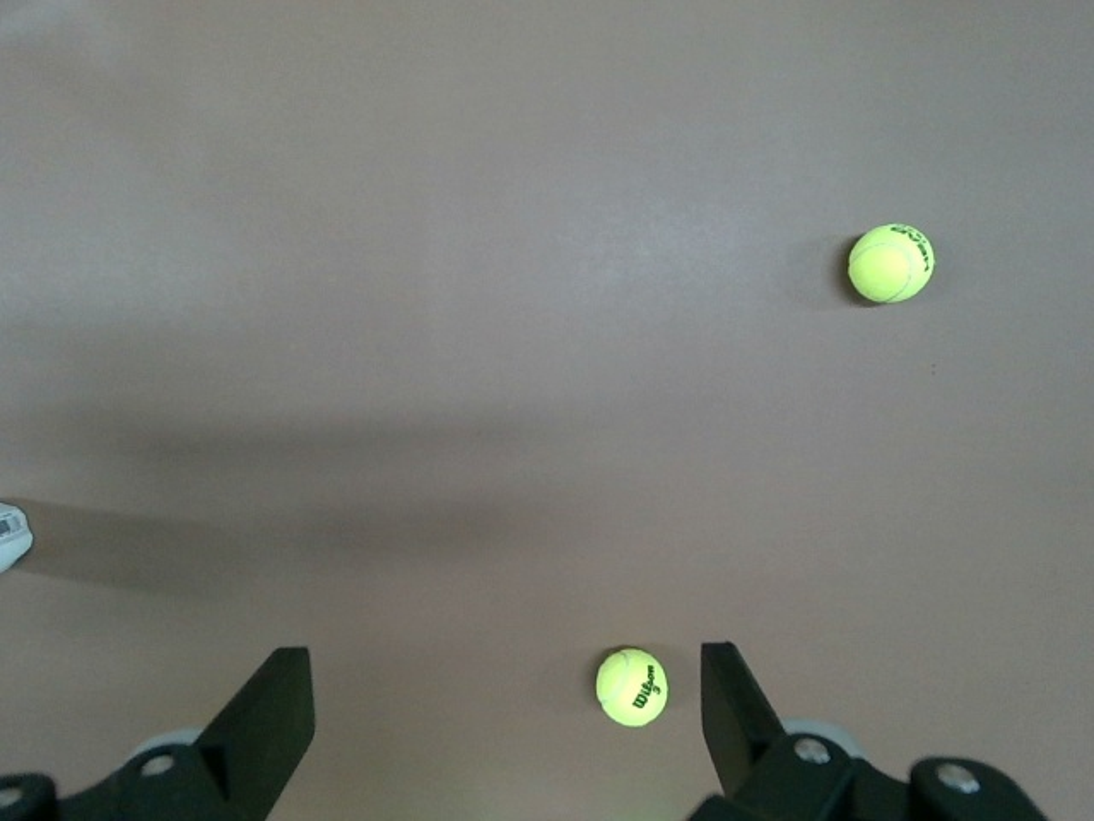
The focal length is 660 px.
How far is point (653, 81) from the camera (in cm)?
58.2
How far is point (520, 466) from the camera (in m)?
0.639
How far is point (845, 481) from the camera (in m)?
0.633
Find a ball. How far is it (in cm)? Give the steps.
Location: (891, 269)
Edges: (891, 224), (891, 301)
Span in pixels = 301 - 224 = 77 px
Physical span ~ 6.4 cm
Depth = focal length * physical span / span in pixels = 660 * 6.4 / 77 = 54.9 cm
